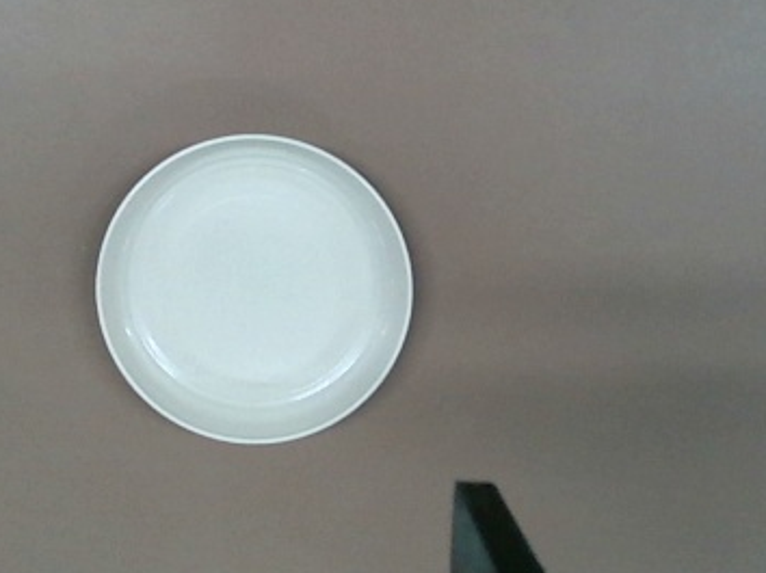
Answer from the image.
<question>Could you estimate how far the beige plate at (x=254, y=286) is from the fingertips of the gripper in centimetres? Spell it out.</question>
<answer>thirty-eight centimetres</answer>
